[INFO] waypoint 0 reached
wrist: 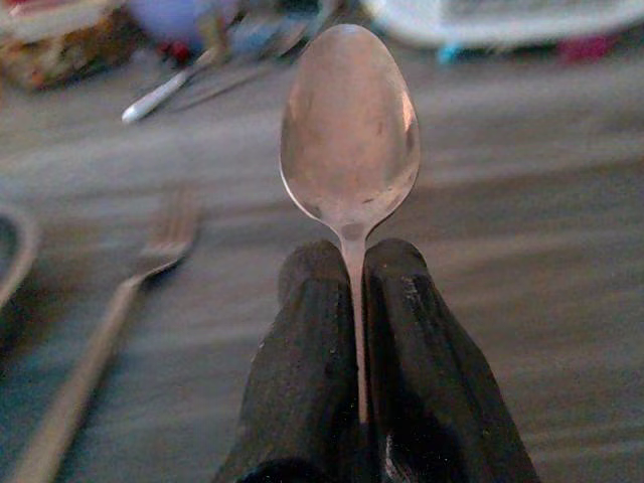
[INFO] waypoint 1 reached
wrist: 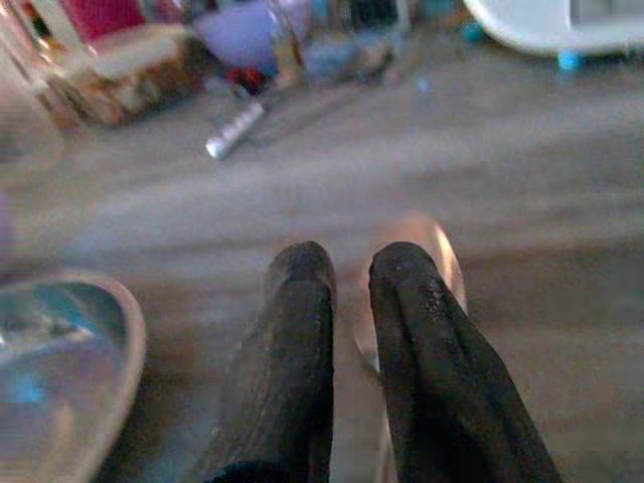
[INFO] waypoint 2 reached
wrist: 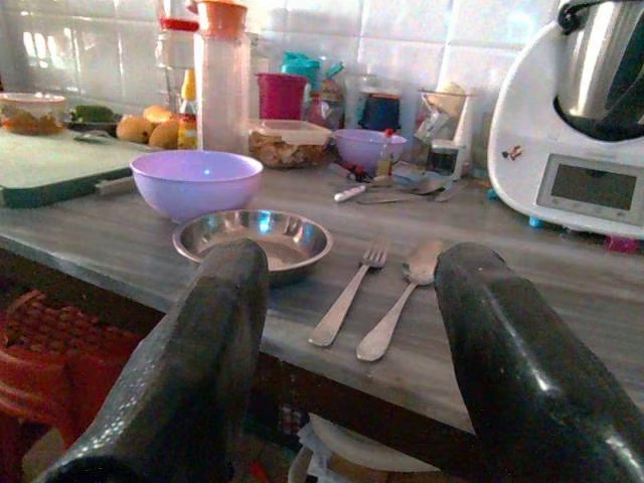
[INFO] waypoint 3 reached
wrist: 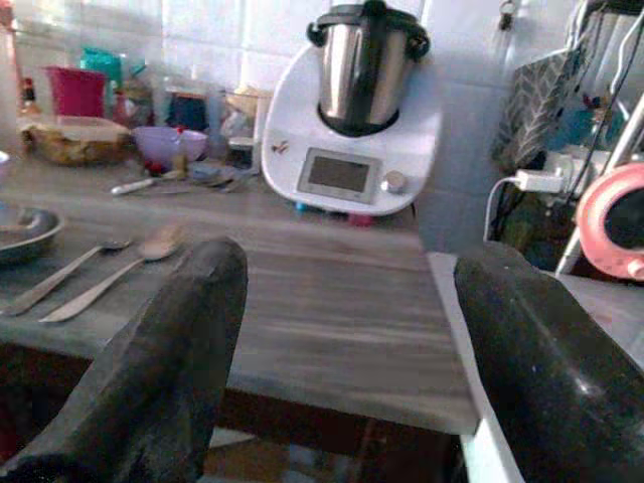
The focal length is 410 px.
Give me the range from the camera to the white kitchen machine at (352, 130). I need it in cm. 67.4 cm.
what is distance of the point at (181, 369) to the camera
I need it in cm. 6.2 cm.
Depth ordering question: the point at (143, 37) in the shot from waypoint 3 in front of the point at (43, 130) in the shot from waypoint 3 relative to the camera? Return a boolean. False
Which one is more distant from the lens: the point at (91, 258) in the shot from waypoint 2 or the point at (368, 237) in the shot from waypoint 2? The point at (368, 237) in the shot from waypoint 2.
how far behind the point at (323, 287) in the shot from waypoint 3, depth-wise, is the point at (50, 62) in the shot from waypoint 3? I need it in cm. 51.6 cm.
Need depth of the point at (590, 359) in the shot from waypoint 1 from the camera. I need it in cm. 12.4 cm.
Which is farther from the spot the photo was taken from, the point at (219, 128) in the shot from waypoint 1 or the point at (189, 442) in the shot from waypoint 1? The point at (219, 128) in the shot from waypoint 1.
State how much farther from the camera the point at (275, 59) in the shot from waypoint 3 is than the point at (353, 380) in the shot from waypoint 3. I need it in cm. 59.1 cm.
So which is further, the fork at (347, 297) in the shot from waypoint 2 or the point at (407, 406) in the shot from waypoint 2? The fork at (347, 297) in the shot from waypoint 2.
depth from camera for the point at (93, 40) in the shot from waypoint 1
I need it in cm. 51.8 cm.
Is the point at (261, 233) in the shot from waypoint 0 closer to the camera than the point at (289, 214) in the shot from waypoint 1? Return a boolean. True
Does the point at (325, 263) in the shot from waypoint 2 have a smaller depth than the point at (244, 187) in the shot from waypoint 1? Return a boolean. False
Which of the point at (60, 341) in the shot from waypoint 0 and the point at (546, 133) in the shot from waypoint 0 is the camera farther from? The point at (546, 133) in the shot from waypoint 0.
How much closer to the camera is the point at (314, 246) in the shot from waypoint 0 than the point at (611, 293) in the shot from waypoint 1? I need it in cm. 4.0 cm.
